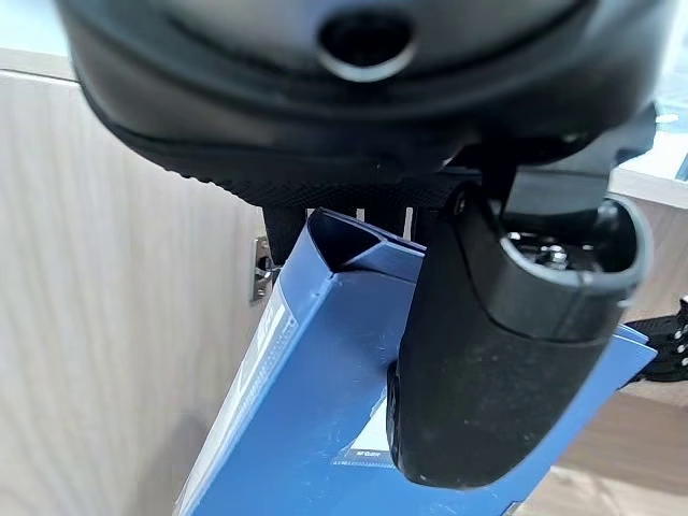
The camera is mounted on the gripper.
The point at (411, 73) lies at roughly 2 in from the camera.
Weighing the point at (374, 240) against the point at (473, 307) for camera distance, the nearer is the point at (473, 307).
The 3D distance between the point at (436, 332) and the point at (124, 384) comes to 9 in.
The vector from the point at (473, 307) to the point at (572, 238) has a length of 1 in.
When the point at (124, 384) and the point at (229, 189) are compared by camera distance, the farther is the point at (124, 384).
